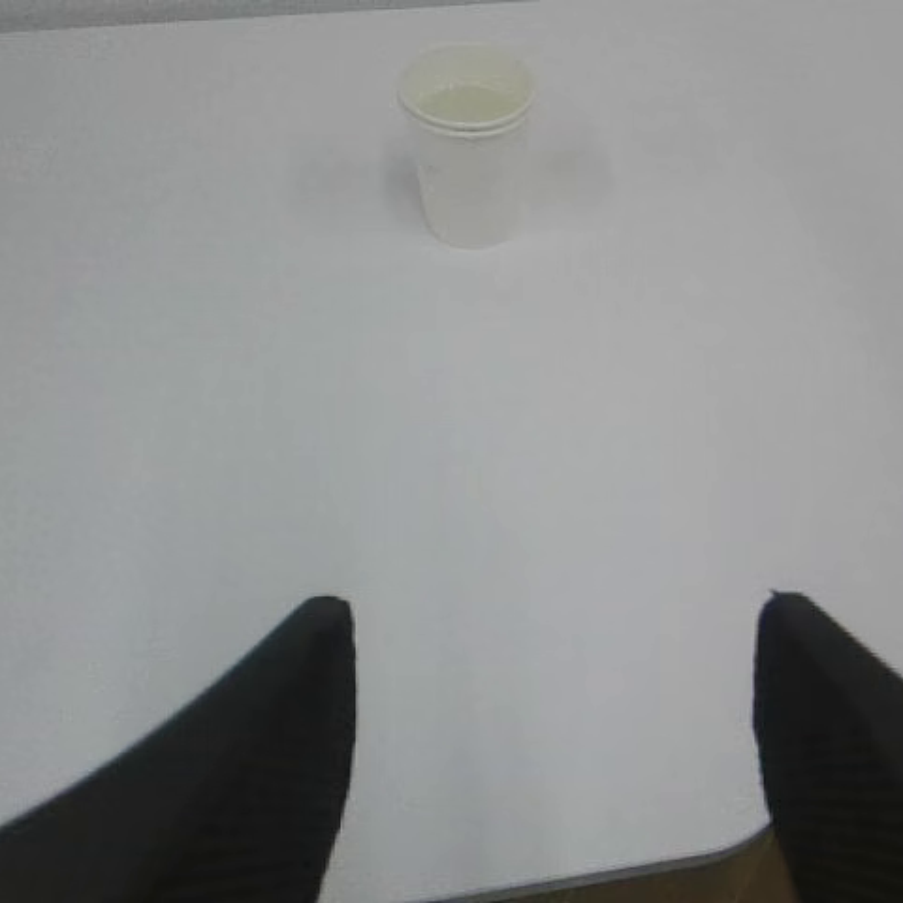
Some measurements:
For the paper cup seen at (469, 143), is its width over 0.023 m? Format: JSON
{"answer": true}
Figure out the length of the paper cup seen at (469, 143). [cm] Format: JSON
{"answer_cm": 10.4}
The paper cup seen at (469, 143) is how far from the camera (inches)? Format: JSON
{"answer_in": 17.7}
